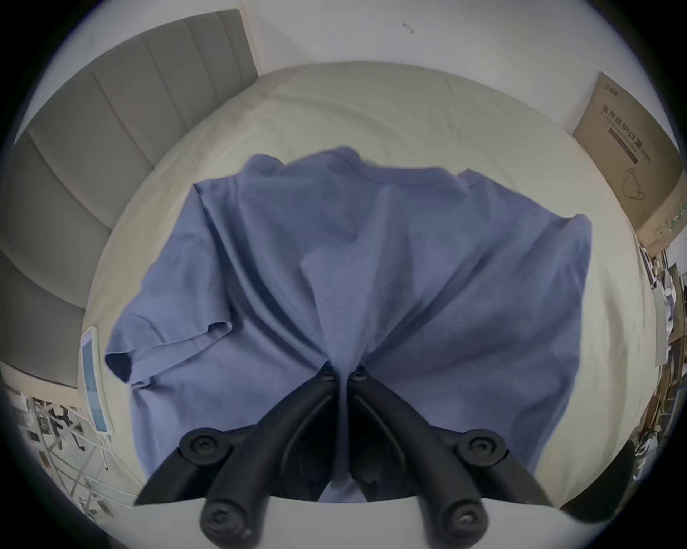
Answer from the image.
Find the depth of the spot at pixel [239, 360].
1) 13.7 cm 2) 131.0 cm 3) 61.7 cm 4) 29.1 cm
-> 1
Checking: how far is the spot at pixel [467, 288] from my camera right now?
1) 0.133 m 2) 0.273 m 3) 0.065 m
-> 1
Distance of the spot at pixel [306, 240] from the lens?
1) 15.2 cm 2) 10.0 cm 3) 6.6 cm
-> 1
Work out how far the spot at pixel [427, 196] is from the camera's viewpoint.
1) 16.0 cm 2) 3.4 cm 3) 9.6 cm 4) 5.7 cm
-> 1
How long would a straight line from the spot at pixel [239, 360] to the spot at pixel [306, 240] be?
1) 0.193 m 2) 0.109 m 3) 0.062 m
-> 2
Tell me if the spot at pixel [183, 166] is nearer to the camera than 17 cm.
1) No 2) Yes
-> 1
